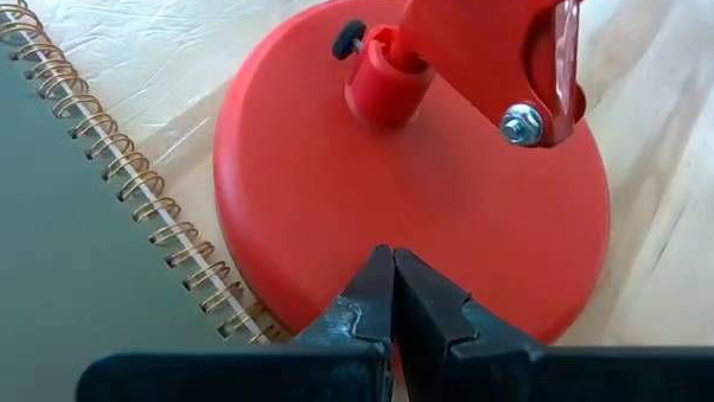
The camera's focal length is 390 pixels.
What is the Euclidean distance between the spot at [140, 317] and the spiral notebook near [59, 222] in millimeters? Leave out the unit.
40

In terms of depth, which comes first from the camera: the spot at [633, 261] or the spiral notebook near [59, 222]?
spiral notebook near [59, 222]

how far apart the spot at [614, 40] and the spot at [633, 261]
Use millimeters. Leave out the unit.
131

